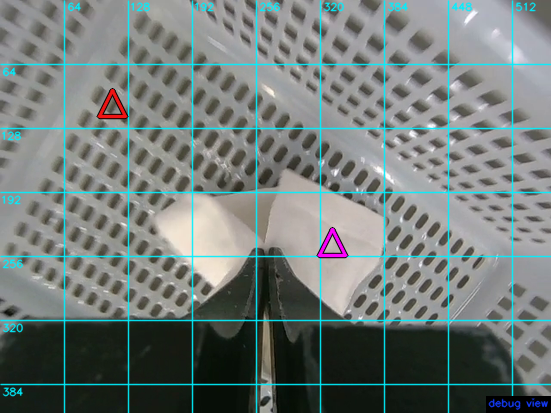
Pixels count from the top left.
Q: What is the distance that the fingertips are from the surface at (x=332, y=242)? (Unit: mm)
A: Approximately 44 mm.
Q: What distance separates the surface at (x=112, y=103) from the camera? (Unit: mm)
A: Approximately 192 mm.
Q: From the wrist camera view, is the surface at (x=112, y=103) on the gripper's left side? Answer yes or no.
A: Yes.
